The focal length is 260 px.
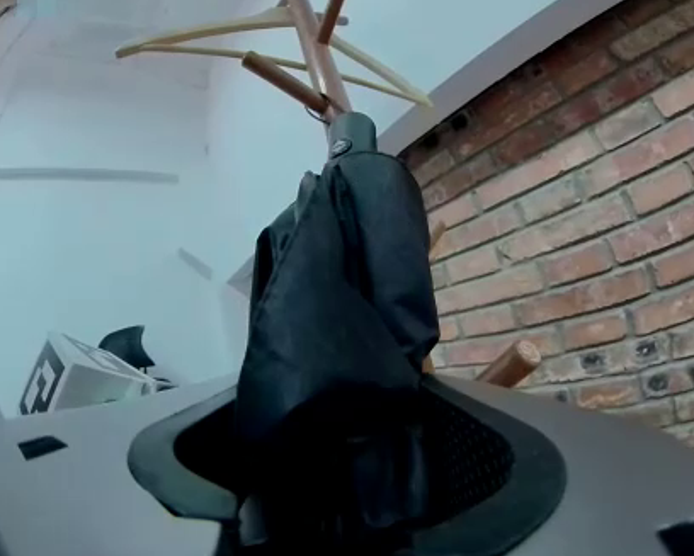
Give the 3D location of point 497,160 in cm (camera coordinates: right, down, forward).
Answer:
(28.6, -21.6, 41.0)

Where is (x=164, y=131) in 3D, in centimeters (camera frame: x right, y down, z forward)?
(-119.9, -91.1, 129.7)

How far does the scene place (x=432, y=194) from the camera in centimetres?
52.7

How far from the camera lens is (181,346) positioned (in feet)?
3.666

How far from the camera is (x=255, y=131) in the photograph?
2.883 ft

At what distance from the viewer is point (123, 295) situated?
1.038 meters

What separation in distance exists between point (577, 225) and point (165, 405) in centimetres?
51.5

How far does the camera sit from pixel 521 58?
0.925 feet

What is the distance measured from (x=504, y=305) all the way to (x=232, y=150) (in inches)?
49.76

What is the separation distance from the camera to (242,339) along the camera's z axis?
4.140 feet

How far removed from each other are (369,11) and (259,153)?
0.614 m

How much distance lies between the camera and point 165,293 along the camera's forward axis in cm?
114.4

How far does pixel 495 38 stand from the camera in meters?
0.248

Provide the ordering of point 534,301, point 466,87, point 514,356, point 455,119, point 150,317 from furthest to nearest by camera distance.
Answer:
point 150,317 → point 455,119 → point 534,301 → point 466,87 → point 514,356

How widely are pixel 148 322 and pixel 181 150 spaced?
1.057 meters

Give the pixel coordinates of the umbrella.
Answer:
[337,267]

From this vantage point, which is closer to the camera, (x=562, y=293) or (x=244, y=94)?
(x=562, y=293)

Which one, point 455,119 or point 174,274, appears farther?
point 174,274
